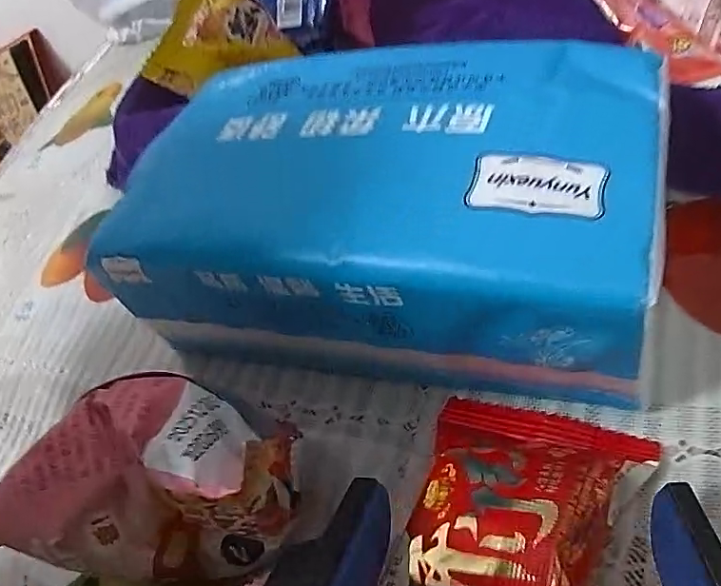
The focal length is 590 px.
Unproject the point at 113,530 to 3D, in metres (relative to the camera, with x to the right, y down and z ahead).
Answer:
(-0.061, 0.052, 0.121)

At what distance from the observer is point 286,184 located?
0.451ft

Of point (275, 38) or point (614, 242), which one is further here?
point (275, 38)

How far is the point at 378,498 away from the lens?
4.25 inches

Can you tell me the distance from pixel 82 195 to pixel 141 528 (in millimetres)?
242

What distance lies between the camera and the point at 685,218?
0.162 meters

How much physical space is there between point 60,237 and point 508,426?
10.44 inches

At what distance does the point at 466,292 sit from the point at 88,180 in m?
0.286

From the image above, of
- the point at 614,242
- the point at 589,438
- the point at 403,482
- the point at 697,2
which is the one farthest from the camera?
the point at 697,2

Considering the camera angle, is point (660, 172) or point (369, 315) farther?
point (369, 315)

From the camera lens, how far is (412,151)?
0.127 metres

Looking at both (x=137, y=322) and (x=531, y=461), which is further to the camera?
(x=137, y=322)

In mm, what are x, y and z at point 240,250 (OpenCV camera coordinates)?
(-28, -10, 134)

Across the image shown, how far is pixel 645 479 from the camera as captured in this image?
0.122m

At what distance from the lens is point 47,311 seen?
0.836 ft

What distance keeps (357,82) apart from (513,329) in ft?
0.269

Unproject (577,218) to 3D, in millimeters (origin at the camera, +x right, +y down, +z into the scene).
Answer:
(40, -15, 104)

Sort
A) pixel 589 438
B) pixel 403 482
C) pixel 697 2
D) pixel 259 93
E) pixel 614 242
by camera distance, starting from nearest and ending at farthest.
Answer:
pixel 614 242, pixel 589 438, pixel 403 482, pixel 259 93, pixel 697 2

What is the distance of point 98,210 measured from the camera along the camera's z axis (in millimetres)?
289

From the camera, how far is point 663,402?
13.1 cm

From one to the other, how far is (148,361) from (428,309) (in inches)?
5.09

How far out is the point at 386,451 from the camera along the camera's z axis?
0.151 meters
